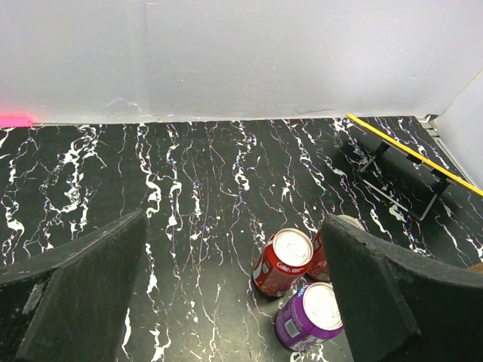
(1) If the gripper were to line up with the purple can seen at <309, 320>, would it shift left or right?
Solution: That's right.
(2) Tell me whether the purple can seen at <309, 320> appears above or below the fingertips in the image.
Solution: In the image, the purple can seen at <309, 320> is below the fingertips.
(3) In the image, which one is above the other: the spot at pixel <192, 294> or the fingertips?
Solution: In the image, the fingertips are above the spot at pixel <192, 294>.
